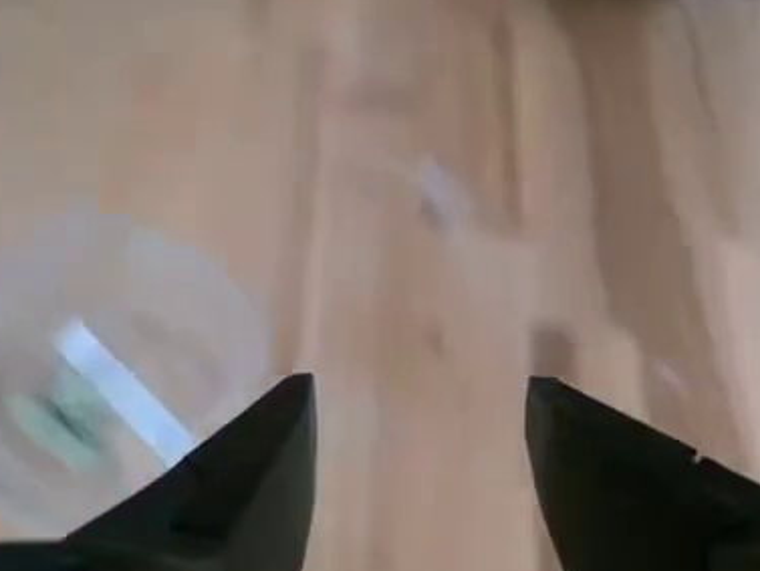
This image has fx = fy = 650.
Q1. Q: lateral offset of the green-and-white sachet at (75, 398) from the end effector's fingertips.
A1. Left by 11.4 cm

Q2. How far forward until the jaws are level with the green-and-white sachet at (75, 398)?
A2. 10.4 cm

